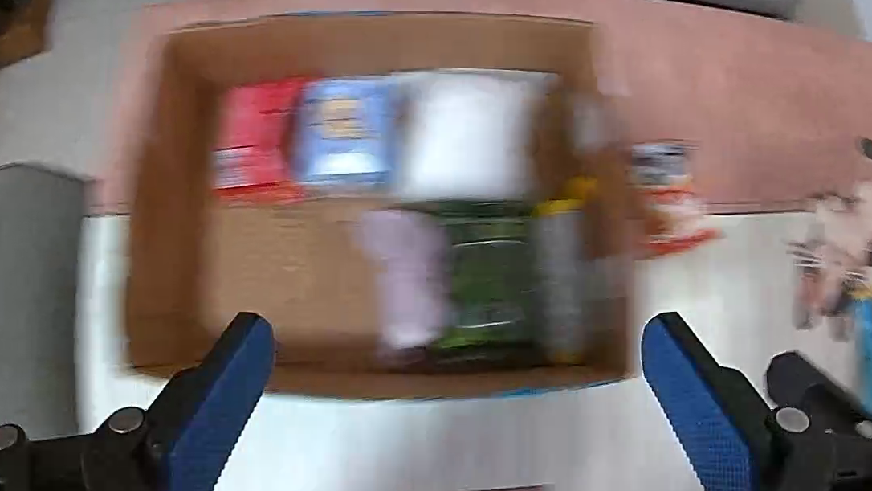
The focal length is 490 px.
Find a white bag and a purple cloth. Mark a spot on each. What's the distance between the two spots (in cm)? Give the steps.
White bag: pixel (469, 133), depth ≈ 36.3 cm
Purple cloth: pixel (409, 274), depth ≈ 34.7 cm
Offset across the image ≈ 11.0 cm
Depth offset = 36.3 − 34.7 = 1.6 cm
Total distance = √(offset across the image² + depth offset²) = √(11.0² + 1.6²) = 11.1 cm
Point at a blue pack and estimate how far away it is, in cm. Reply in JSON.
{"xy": [344, 141], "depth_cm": 38.4}
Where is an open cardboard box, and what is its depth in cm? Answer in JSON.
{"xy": [172, 194], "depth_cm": 33.8}
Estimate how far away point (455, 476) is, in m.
0.34
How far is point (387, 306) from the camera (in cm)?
37.2
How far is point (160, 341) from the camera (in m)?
0.30
